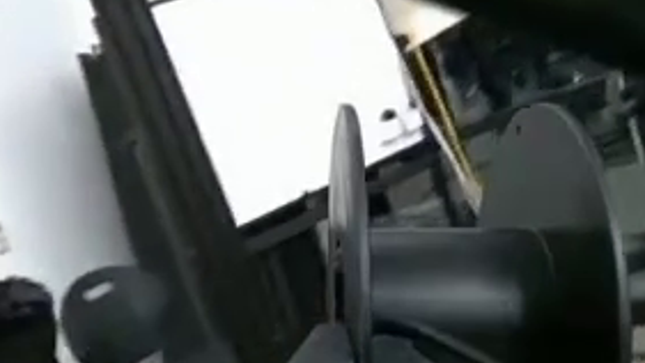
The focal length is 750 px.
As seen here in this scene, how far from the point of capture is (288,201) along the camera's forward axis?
9.824 feet

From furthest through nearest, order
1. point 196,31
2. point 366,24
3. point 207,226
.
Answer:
point 366,24
point 196,31
point 207,226

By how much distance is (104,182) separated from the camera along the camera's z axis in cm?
314.1

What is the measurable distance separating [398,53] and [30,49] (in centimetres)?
154.6

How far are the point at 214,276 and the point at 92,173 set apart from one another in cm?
264.4

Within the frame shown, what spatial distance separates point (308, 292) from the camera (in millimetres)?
3122

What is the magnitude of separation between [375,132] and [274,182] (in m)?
0.538

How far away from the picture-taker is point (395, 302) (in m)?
0.124

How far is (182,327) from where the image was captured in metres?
2.624

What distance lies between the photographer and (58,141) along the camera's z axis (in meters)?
3.016

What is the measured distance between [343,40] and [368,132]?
15.77 inches

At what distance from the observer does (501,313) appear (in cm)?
12.6

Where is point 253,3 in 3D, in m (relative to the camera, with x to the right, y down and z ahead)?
(-0.274, -0.693, 2.939)

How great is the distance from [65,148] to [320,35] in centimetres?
115.1

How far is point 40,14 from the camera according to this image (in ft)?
10.106

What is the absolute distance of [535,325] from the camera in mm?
127

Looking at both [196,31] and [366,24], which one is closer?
[196,31]

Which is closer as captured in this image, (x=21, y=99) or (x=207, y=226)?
(x=207, y=226)

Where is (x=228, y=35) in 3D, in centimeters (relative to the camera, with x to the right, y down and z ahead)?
(-36.6, -55.8, 287.6)

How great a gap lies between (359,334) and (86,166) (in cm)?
316.0

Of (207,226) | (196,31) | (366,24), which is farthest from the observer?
(366,24)

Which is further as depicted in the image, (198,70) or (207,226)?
(198,70)

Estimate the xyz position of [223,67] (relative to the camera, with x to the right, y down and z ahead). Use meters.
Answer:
(-0.382, -0.433, 2.861)
